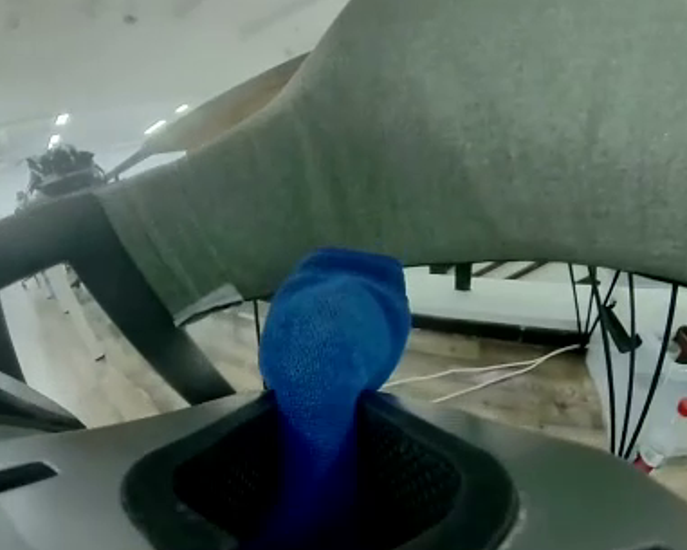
### the spot at x=94, y=74 further from lens than the grey backrest located at x=554, y=123
(yes/no)
yes

### Quick one: depth of the blue cloth located at x=325, y=339?
approx. 0.105 m

### Estimate depth: the spot at x=413, y=276.
approx. 1.153 m

### Tell me the distance between the camera and the spot at x=163, y=69.
approx. 2.964 m

### I'd like the distance from the camera to the spot at x=256, y=217.
approx. 0.185 m

### What distance separates the spot at x=298, y=431 from the camera?
approx. 0.089 m

